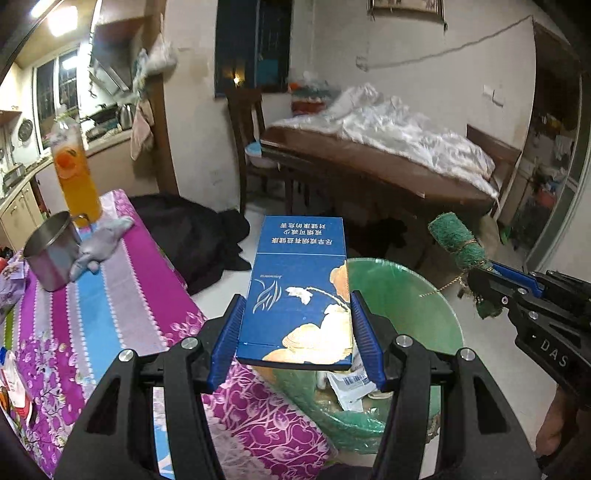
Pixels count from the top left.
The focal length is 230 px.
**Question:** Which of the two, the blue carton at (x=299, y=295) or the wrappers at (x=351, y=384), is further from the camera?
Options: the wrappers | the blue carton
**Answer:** the wrappers

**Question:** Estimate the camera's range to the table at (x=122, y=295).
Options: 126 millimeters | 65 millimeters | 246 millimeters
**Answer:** 246 millimeters

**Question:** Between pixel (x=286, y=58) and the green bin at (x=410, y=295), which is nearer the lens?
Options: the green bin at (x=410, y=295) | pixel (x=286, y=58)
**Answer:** the green bin at (x=410, y=295)

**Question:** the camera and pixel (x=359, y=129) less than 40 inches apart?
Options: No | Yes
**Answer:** Yes

